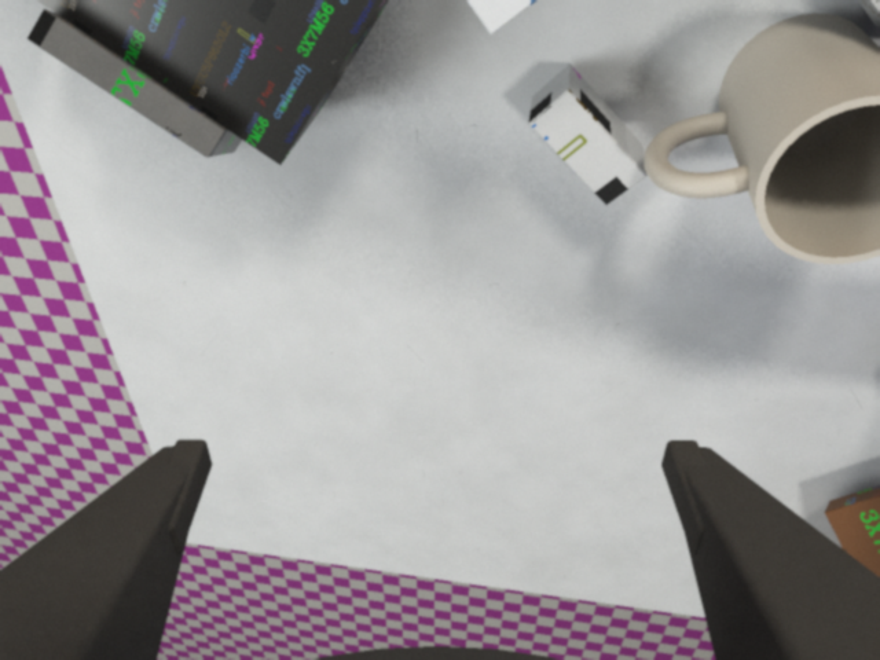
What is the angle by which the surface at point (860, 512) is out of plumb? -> 46°
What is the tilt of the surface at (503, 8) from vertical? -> 90°
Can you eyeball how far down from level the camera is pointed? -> 50°
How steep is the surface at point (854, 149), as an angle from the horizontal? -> 90°
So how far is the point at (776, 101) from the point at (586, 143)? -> 8.0 cm
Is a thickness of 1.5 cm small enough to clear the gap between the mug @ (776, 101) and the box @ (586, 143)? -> No
